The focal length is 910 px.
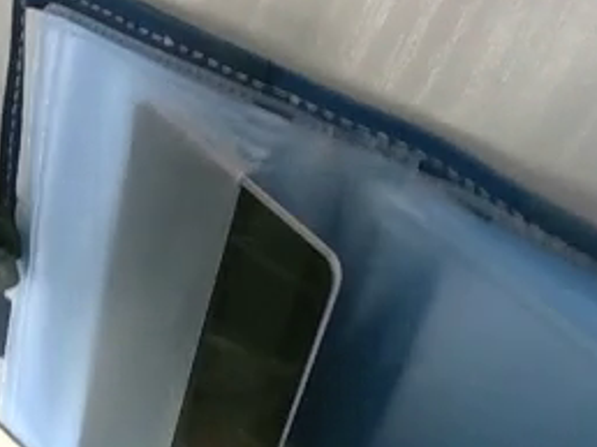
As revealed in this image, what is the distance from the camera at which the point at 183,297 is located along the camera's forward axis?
0.150 metres

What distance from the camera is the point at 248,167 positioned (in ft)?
0.464

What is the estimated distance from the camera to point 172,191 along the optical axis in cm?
15.0

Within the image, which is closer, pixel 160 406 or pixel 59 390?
pixel 160 406

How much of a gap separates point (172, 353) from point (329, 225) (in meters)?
0.037

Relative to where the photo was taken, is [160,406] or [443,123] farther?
[160,406]

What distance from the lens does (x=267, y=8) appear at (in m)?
0.143

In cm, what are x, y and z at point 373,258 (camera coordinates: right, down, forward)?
(1.0, 0.5, 13.5)

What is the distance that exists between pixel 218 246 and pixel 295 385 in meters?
0.025

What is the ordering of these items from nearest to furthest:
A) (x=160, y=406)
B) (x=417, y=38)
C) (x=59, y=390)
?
(x=417, y=38) < (x=160, y=406) < (x=59, y=390)

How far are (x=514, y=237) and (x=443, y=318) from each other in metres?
0.015

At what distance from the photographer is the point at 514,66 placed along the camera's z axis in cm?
12.4

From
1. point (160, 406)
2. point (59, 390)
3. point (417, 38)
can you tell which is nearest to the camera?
point (417, 38)

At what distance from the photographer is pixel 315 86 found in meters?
0.140

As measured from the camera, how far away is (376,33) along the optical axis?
13.4 cm

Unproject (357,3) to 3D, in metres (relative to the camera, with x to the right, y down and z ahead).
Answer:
(0.008, -0.031, 0.135)

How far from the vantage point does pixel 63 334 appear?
17.8cm

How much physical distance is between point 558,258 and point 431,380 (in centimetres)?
2.5

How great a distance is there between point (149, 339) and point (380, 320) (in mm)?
44

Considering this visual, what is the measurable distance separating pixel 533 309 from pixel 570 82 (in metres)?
0.028

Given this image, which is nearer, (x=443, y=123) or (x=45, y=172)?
(x=443, y=123)

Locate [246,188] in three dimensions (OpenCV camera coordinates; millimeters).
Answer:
(-8, -5, 137)

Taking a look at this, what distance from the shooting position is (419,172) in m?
0.131
